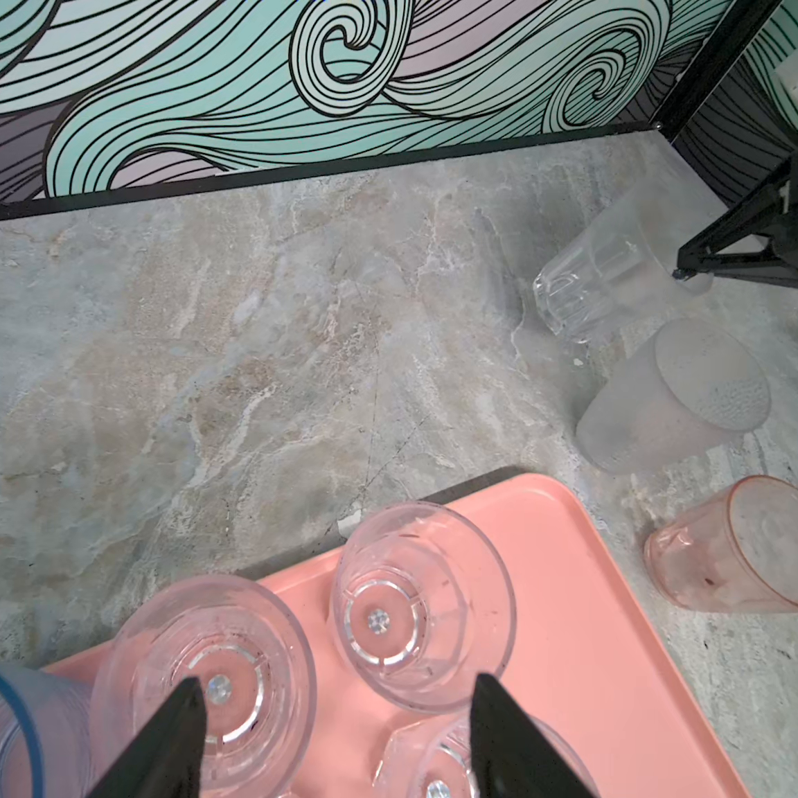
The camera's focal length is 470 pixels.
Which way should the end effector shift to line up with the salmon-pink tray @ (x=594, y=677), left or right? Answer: right
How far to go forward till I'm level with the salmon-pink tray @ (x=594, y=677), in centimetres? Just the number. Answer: 13.2
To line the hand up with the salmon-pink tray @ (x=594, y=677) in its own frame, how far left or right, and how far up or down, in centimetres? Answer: right: 16.1, then down: 17.8
